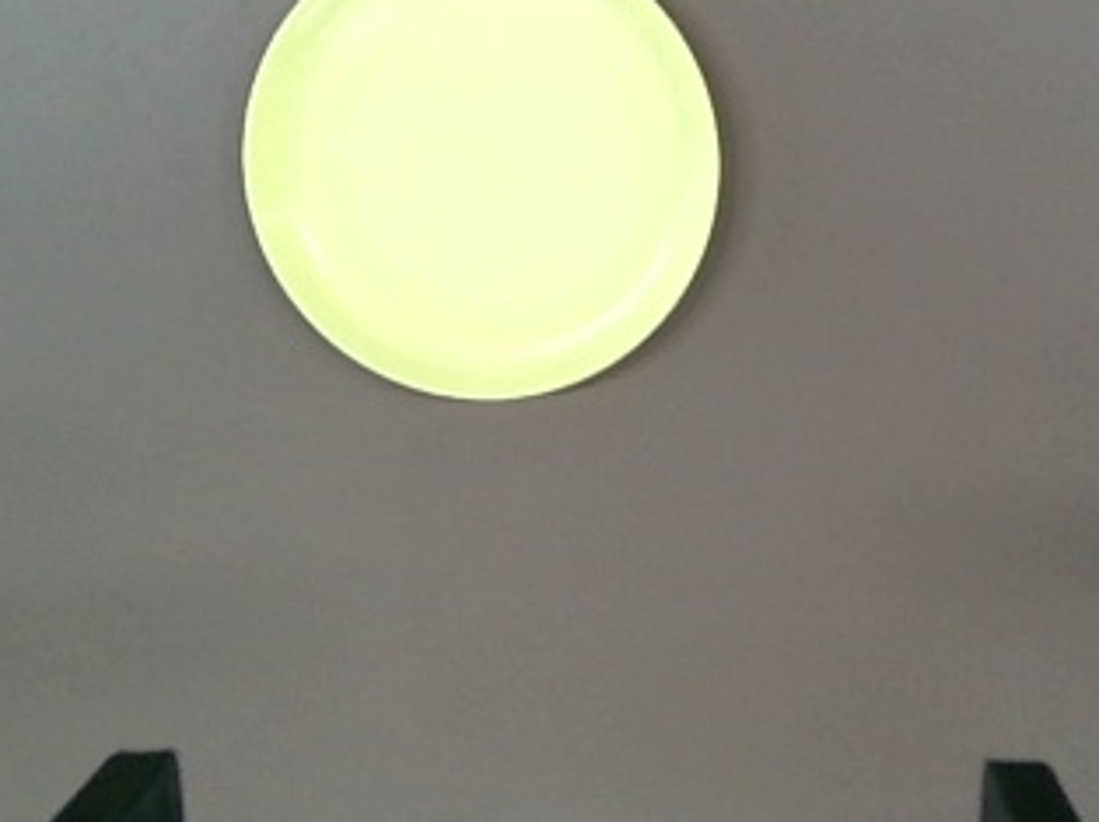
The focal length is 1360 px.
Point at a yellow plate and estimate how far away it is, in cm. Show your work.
Location: (481, 124)
Edges: (243, 160), (719, 160)
Apparent size = 719 - 243 = 476 px
Physical size: about 18.5 cm
Depth = focal length * physical size / apparent size = 1360 * 18.5 / 476 = 52.9 cm
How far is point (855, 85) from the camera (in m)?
0.528
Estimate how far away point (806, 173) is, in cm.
53.4
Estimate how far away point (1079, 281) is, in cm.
53.8
